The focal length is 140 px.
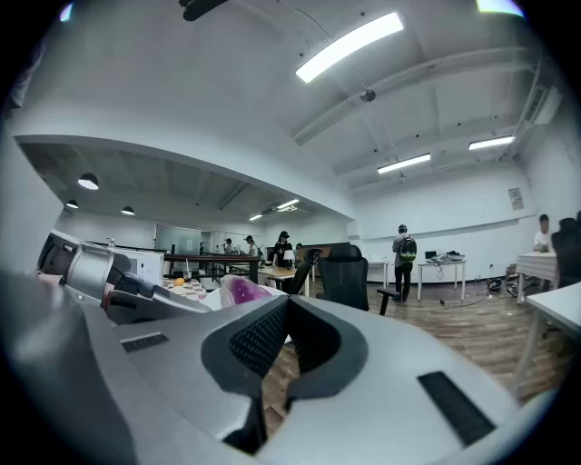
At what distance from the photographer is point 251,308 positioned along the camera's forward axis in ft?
0.268

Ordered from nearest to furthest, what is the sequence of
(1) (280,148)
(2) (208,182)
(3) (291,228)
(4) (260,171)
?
(4) (260,171) → (1) (280,148) → (2) (208,182) → (3) (291,228)

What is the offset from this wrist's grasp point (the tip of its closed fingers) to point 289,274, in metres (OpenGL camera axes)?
(-0.028, -0.617, -1.914)

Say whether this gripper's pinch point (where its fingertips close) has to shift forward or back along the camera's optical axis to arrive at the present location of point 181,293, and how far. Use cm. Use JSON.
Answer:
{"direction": "forward", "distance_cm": 58.3}

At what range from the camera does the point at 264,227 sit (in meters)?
5.803

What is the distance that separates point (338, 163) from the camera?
3414mm

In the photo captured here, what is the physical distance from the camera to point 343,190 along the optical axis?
3.868 m

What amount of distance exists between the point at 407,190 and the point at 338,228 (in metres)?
2.561

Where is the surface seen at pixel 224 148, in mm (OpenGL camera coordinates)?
(-938, 1159, -1635)

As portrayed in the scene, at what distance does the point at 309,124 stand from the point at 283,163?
90.1cm

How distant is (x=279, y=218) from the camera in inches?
232.95

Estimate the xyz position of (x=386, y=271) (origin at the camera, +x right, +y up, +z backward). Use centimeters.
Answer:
(272.6, -115.8, -337.9)

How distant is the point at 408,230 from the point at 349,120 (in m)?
3.246

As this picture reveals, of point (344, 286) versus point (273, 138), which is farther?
point (273, 138)

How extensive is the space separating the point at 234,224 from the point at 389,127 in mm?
5908

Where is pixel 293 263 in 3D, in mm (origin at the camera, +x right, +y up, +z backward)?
(45, -662, -2687)

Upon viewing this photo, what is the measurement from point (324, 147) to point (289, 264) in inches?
108.19

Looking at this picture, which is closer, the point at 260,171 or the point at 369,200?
the point at 260,171

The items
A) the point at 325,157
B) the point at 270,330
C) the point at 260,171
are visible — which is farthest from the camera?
the point at 325,157

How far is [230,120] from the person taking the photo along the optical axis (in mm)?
1686

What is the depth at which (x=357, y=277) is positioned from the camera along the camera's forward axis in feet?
3.886

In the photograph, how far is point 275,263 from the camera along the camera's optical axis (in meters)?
3.009

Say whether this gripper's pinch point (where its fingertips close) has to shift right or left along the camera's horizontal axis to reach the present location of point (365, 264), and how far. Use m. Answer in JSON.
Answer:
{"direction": "right", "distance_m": 0.737}

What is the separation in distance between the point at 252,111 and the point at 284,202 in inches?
134.38

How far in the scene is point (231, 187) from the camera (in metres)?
4.178

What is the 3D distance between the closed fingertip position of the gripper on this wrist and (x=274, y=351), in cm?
4.5

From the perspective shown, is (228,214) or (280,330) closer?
(280,330)
